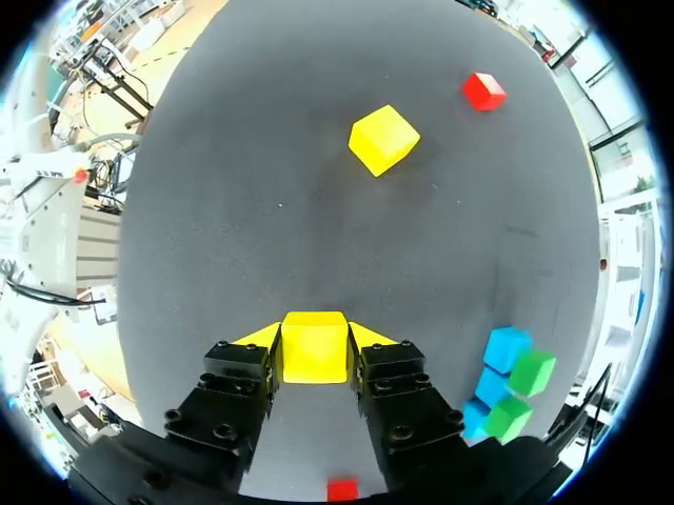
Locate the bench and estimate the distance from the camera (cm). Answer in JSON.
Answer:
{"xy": [243, 209], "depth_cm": 14.1}

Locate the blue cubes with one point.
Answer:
[508, 346]

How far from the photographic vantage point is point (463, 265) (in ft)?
0.447

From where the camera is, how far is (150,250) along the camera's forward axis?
0.141 m

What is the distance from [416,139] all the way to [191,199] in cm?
15.9

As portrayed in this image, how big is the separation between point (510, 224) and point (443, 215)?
2.84 inches

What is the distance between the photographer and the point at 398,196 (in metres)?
0.139

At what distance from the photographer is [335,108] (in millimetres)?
144

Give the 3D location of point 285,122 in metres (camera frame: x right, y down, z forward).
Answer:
(-0.027, -0.090, 0.144)

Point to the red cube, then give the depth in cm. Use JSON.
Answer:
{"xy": [483, 91], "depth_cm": 12.4}

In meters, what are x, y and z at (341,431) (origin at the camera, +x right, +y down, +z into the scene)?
(0.015, 0.149, 0.131)

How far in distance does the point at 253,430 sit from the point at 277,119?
0.177 meters

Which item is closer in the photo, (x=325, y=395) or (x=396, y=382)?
(x=396, y=382)

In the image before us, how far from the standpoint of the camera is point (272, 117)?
0.144m

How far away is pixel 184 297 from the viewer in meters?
0.139

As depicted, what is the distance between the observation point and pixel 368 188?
14.0 centimetres

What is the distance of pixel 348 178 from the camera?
141mm

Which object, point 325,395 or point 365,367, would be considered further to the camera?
point 325,395

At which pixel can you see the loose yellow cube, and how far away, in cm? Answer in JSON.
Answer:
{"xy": [384, 138], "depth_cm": 11.2}

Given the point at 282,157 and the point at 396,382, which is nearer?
the point at 396,382

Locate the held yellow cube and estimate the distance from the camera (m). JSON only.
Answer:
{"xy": [315, 357], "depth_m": 0.096}

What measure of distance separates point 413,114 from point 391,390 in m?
0.180
